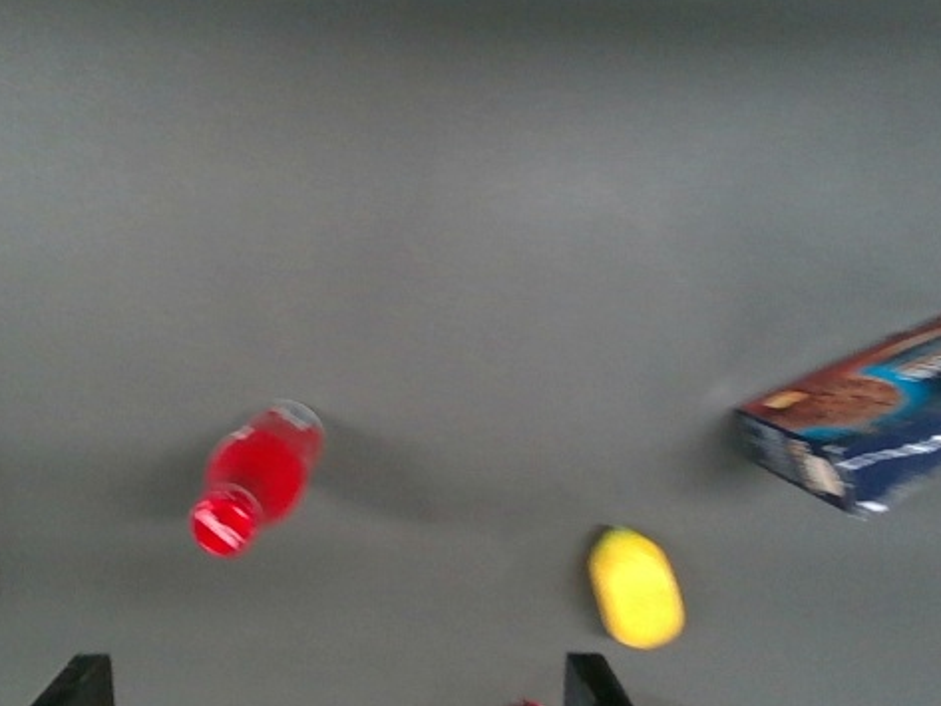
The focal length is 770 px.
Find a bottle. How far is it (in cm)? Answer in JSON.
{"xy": [261, 464], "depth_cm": 39.8}
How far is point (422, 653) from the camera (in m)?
0.556
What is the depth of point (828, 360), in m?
0.514
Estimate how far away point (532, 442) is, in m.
0.527
